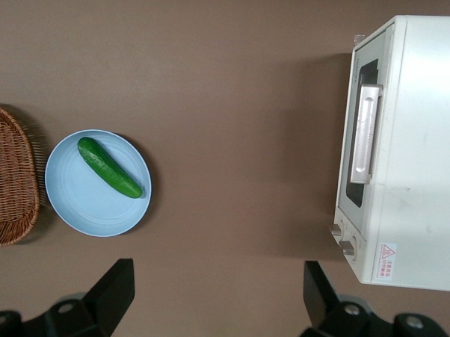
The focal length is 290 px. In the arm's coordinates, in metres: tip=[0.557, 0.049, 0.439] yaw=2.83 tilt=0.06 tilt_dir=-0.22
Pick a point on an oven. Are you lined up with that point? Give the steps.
Oven: pixel (426, 154)
Where the gripper would land: (250, 159)
Gap right in the picture ≈ 0.231 m
Gap up in the picture ≈ 0.029 m
Picture right, in the arm's axes = (cos(yaw), sin(yaw)) = (cos(2.83), sin(2.83)) = (-0.952, 0.307)
Picture up, in the arm's axes = (-sin(yaw), cos(yaw)) = (-0.307, -0.952)
Move = gap right × picture right + gap up × picture up = 0.231 × (-0.952, 0.307) + 0.029 × (-0.307, -0.952) = (-0.229, 0.043) m
New position = tip + move = (0.557, 0.049) + (-0.229, 0.043) = (0.328, 0.092) m
Distance to move = √((-0.229)² + 0.043²) = 0.233 m
Lined up (within 0.02 m)? 0.233 ≥ 0.02, so no
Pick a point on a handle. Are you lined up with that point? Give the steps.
Handle: pixel (364, 134)
Where the gripper would land: (250, 159)
Gap right in the picture ≈ 0.159 m
Gap up in the picture ≈ 0.054 m
Picture right, in the arm's axes = (cos(yaw), sin(yaw)) = (cos(2.83), sin(2.83)) = (-0.952, 0.307)
Picture up, in the arm's axes = (-sin(yaw), cos(yaw)) = (-0.307, -0.952)
Move = gap right × picture right + gap up × picture up = 0.159 × (-0.952, 0.307) + 0.054 × (-0.307, -0.952) = (-0.168, -0.003) m
New position = tip + move = (0.557, 0.049) + (-0.168, -0.003) = (0.389, 0.046) m
Distance to move = √((-0.168)² + (-0.003)²) = 0.168 m
Lined up (within 0.02 m)? 0.168 ≥ 0.02, so no
